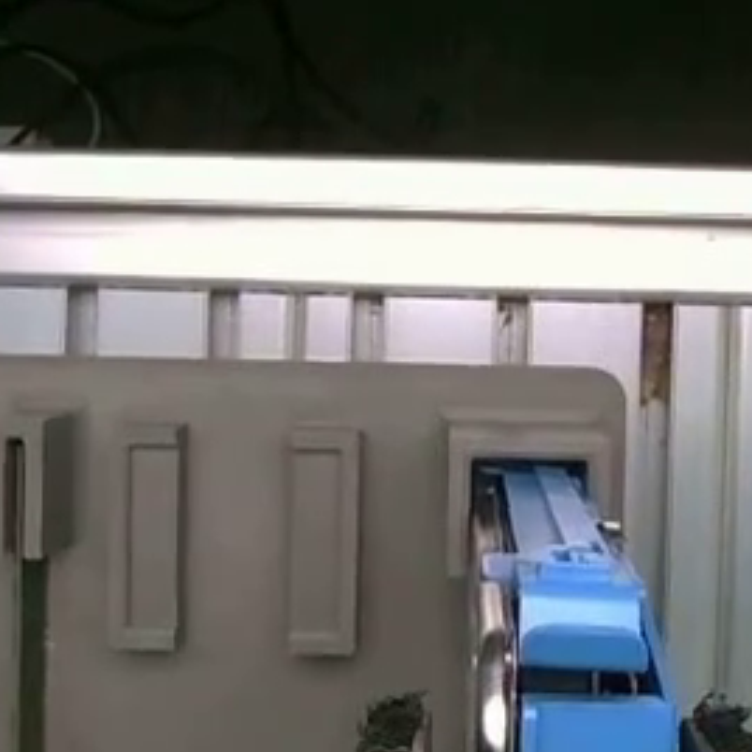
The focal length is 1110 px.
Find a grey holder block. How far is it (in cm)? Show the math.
Pixel: (324, 453)
Opposite edges: (324, 427), (324, 655)
Size in pixels = 655 - 427 = 228 px
Real size ≈ 5.9 cm
Distance from the camera = focal length × real size / size in pixels = 1110 × 5.9 / 228 = 28.7 cm
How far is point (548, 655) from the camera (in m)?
0.15
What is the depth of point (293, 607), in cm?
29.1
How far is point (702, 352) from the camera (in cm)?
30.7
